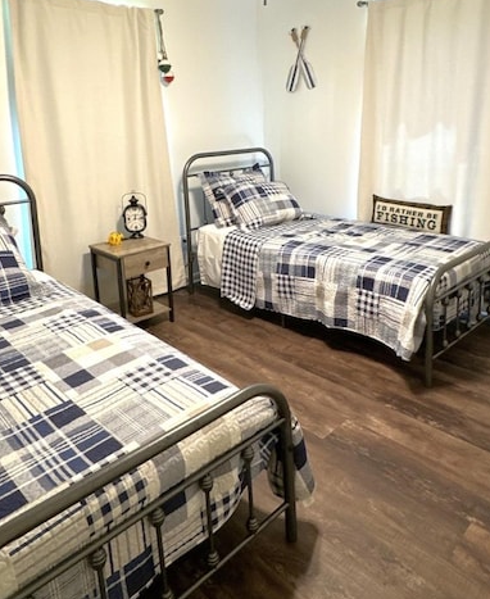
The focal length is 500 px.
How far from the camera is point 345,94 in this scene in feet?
12.8

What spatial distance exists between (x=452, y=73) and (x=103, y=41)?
7.61 ft

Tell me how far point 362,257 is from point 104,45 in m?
2.21

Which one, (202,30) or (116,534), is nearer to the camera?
(116,534)

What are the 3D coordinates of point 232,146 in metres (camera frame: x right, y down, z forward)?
(-0.11, -1.33, 4.29)

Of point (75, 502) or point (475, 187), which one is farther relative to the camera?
point (475, 187)

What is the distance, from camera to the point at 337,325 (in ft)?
9.90

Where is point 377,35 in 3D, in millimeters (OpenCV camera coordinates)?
(955, -1907, 3511)

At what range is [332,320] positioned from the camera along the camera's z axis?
3.04 m

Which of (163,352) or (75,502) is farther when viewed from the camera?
(163,352)

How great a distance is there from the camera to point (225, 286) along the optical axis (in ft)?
12.1

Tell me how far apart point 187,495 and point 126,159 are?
2728 mm

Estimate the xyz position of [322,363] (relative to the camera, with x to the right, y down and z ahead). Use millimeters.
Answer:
(447, 361, 2953)

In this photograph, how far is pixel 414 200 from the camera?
11.9 ft

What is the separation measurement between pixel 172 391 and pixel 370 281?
156 cm

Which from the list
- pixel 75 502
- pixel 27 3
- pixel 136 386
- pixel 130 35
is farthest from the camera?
pixel 130 35

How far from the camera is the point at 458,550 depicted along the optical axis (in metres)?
1.72

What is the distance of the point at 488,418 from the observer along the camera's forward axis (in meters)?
2.39

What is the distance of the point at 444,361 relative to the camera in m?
2.91

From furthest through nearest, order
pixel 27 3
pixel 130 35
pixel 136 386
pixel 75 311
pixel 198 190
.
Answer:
pixel 198 190, pixel 130 35, pixel 27 3, pixel 75 311, pixel 136 386

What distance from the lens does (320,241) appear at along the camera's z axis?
3336mm

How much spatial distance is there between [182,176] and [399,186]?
1.65 metres

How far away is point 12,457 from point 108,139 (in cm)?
259
